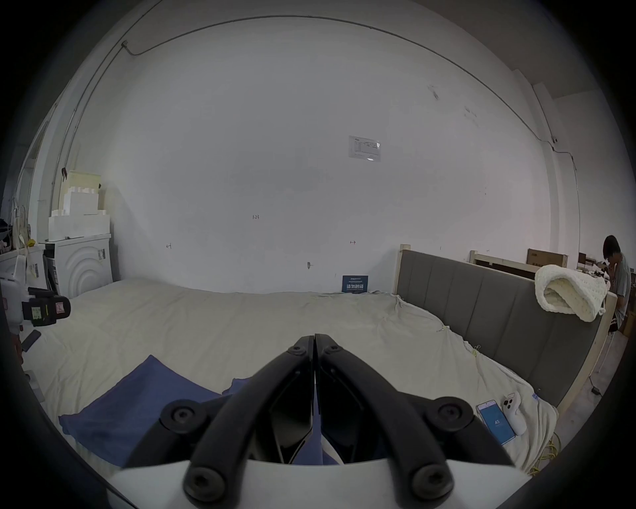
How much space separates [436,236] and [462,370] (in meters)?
1.100

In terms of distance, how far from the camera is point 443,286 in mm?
720

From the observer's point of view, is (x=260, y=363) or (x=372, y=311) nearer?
(x=260, y=363)

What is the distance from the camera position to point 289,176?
108.3 centimetres

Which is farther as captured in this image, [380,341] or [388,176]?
[388,176]

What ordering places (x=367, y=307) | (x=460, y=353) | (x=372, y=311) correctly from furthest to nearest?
1. (x=367, y=307)
2. (x=372, y=311)
3. (x=460, y=353)

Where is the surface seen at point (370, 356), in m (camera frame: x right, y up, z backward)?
(0.167, -0.328, -0.539)

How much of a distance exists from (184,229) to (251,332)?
2.861ft

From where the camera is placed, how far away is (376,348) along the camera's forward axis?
1.897ft

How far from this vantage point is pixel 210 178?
39.97 inches

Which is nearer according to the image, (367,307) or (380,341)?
(380,341)

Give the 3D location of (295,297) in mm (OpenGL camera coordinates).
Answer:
(-133, -244, -1055)

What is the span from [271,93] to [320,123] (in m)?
0.430

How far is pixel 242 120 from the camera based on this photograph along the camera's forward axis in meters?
0.980

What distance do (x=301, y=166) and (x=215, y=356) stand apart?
1076 mm

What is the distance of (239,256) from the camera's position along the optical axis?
3.645 feet

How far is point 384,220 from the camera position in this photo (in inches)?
47.03

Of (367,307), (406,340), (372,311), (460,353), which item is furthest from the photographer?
(367,307)

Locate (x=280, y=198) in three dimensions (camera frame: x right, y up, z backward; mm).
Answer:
(-229, 341, -1096)

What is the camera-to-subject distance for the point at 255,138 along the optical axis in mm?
1014

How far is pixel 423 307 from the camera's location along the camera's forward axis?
0.842 metres

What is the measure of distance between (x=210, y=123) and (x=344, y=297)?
1.468 meters

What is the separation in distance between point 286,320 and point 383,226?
33.76 inches
